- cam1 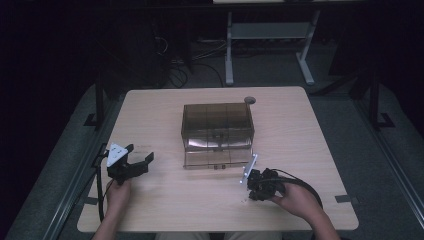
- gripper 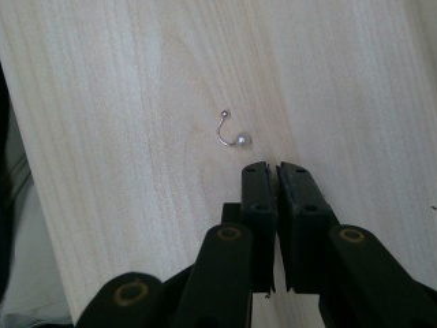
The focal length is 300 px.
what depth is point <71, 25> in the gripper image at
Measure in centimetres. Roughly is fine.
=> Approximately 12 cm.
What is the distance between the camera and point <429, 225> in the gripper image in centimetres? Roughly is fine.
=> About 11 cm from the camera.
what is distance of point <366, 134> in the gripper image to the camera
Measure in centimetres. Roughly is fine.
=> Depth: 11 cm.
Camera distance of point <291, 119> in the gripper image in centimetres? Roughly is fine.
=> Close to 11 cm.
